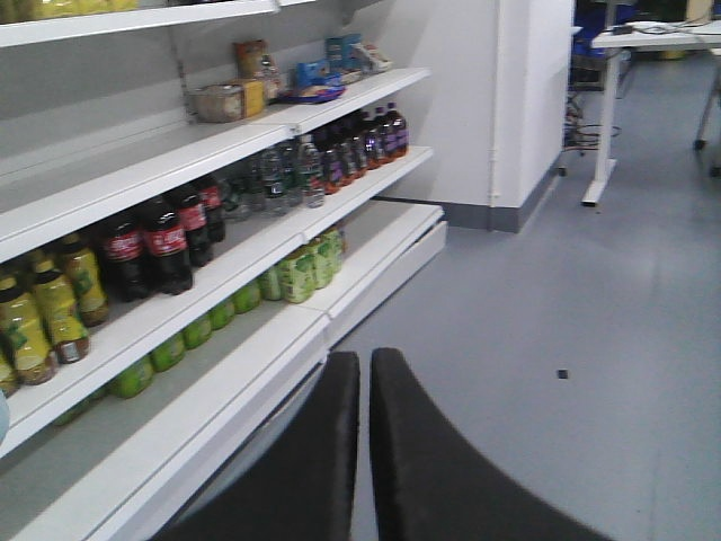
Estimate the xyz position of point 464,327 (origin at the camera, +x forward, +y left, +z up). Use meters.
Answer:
(1.812, -0.348, -0.243)

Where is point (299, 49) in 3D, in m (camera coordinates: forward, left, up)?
(2.052, 0.213, 0.747)

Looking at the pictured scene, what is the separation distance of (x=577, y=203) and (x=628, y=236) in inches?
16.46

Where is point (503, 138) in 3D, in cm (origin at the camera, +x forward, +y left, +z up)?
(231.5, -60.3, 47.5)

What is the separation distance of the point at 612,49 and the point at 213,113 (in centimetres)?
189.9

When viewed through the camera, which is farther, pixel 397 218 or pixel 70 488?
pixel 397 218

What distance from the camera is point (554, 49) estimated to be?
255.1 cm

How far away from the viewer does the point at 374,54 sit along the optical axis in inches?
87.39

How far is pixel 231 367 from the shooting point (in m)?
1.451

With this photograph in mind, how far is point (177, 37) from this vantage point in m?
1.551

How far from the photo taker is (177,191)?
4.528ft

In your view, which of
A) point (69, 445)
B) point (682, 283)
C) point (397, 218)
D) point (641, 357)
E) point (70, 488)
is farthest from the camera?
point (397, 218)

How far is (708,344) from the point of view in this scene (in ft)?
5.318

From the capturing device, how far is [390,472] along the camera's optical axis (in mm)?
87

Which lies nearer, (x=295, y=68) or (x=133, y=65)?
(x=133, y=65)

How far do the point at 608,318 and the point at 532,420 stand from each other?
0.559 metres

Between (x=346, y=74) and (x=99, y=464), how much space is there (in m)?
1.432

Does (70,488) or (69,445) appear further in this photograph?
(69,445)

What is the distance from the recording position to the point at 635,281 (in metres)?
1.975

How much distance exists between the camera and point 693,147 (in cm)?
329.8

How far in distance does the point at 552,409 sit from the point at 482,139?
1269mm

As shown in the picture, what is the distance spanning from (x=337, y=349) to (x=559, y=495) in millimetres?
765

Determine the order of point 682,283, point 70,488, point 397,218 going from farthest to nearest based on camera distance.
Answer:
point 397,218, point 682,283, point 70,488
